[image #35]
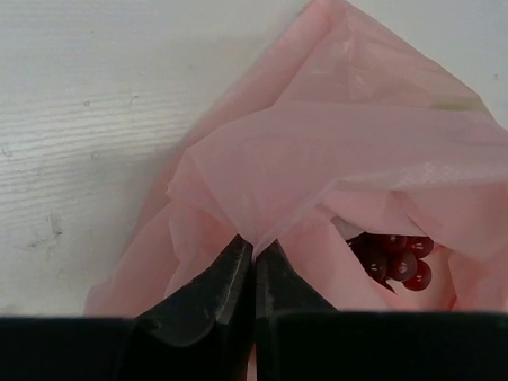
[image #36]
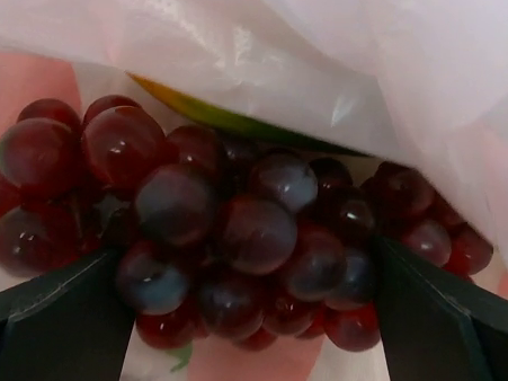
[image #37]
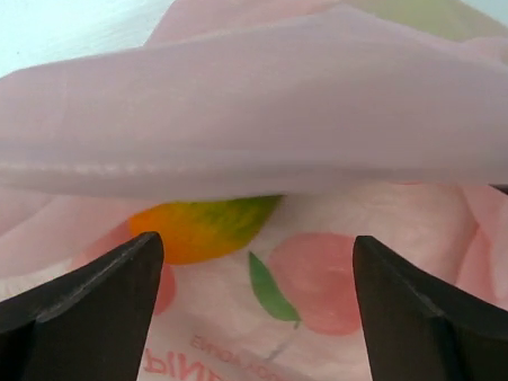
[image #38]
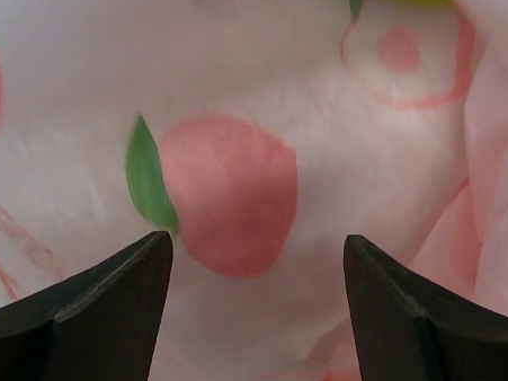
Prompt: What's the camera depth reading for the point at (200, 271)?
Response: 182 mm

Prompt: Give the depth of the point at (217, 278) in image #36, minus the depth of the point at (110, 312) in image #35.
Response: -130 mm

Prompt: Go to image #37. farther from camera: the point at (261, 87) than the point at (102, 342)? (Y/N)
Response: Y

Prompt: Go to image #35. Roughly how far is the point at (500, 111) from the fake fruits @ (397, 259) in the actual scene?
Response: 181 mm

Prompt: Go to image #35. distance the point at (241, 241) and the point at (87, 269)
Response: 152 mm

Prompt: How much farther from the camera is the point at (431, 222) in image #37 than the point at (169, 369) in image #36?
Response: 88 mm

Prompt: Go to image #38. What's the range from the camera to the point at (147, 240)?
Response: 136 mm

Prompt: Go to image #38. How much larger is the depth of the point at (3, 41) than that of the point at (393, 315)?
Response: 96 mm

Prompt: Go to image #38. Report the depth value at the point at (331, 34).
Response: 185 mm

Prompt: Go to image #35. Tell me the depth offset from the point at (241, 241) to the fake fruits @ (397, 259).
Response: 118 mm

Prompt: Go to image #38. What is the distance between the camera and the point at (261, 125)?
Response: 182 mm

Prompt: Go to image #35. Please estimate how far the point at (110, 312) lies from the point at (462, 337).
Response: 246 mm

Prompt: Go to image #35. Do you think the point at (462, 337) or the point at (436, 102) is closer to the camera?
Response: the point at (462, 337)

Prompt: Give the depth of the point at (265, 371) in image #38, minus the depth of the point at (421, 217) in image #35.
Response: -54 mm

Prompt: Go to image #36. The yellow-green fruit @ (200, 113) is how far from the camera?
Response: 133 mm

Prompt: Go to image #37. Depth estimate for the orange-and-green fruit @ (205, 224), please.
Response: 245 mm

